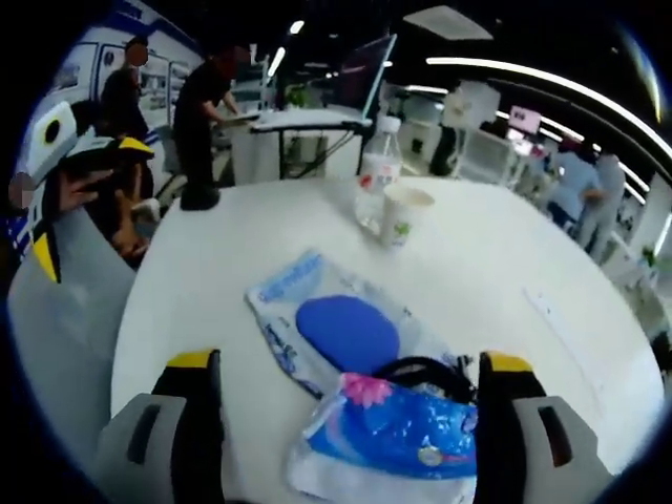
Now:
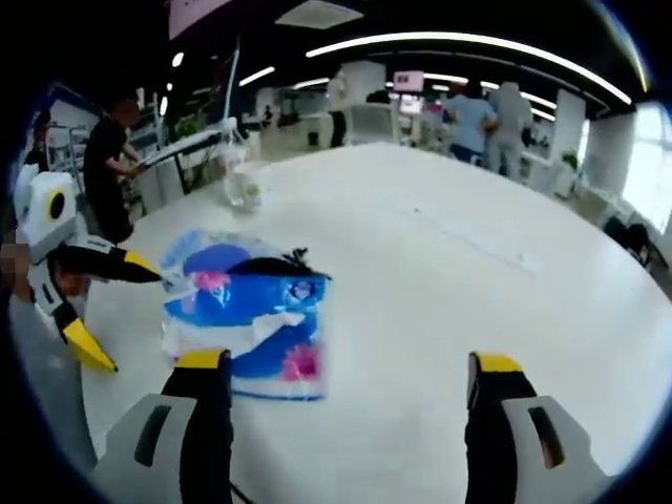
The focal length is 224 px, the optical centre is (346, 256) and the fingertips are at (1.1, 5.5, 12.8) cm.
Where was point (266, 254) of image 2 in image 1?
[423, 348]
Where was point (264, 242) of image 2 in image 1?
[414, 317]
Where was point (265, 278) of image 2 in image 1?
[436, 403]
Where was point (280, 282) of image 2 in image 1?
[452, 415]
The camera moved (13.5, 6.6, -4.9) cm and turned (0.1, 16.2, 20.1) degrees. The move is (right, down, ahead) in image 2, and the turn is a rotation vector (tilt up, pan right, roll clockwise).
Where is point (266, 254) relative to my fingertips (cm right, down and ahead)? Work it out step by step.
Match in image 1: (423, 348)
Lens distortion: too large to triangulate
Estimated depth ≈ 26.0 cm
Right of the camera ≈ -9.8 cm
Down from the camera ≈ -0.2 cm
Offset = (right, down, depth) − fingertips = (-9.8, -0.2, 26.0) − (1.1, 5.5, 12.8) = (-10.9, -5.7, 13.2) cm
Is that point where the fingertips would close? no
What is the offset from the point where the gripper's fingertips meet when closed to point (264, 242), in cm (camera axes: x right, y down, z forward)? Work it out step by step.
Match in image 1: (414, 317)
Lens distortion: too large to triangulate
Estimated depth ≈ 28.1 cm
Right of the camera ≈ -10.9 cm
Down from the camera ≈ -1.9 cm
Offset = (right, down, depth) − fingertips = (-10.9, -1.9, 28.1) − (1.1, 5.5, 12.8) = (-12.0, -7.4, 15.3) cm
Is that point where the fingertips would close? no
